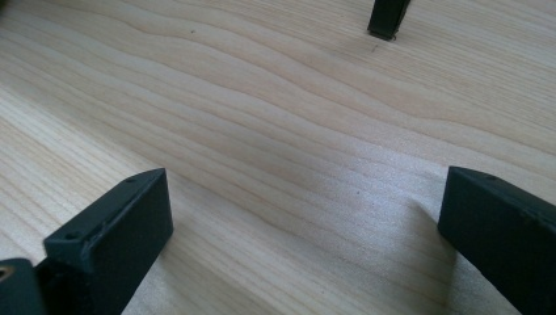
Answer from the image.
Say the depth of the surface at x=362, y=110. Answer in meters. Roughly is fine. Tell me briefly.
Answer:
I'd say 0.15 metres.
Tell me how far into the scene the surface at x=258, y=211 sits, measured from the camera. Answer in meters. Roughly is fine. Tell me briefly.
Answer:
0.13 metres, roughly.
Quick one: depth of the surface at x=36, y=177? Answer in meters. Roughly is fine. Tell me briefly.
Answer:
About 0.14 metres.
